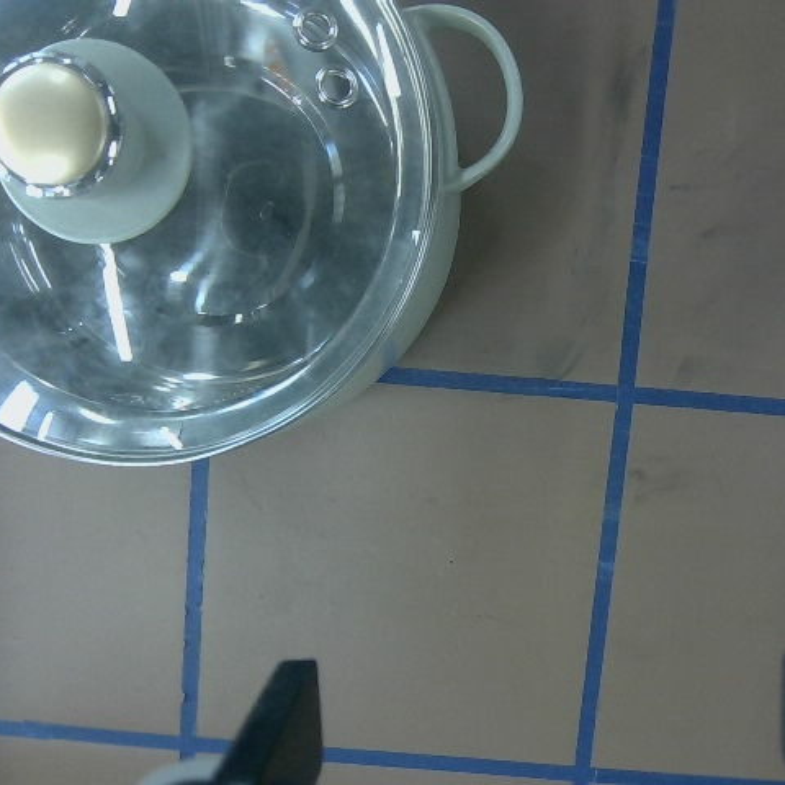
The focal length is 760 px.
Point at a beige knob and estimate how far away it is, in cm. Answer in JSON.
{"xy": [46, 115], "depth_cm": 23.1}
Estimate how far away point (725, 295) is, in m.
0.43
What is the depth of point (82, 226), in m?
0.26
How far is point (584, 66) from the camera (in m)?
0.42
